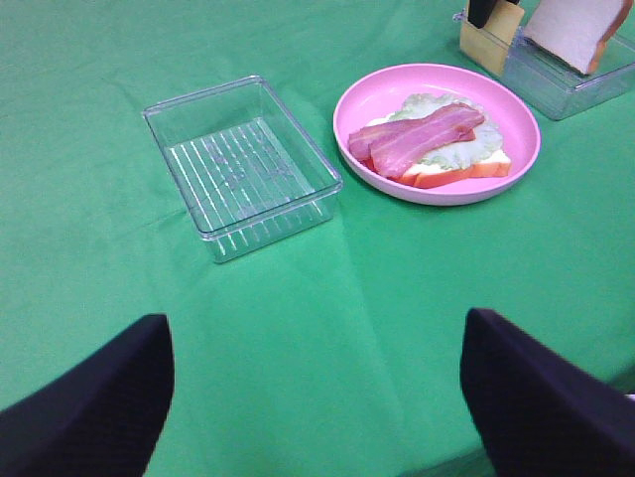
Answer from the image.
Comparing how far the plate at pixel [521, 139] and the spot at [248, 362] are from the camera, the nearer is the spot at [248, 362].
distance from the spot at [290, 307] to the spot at [196, 385] is roughly 0.093 m
Of the spot at [539, 223] and the spot at [189, 364], the camera is farther from the spot at [539, 223].
Of the pair the spot at [516, 422] and the spot at [470, 191], the one farther out is the spot at [470, 191].
In this image, the depth of the spot at [196, 385] is roughly 0.364 m.
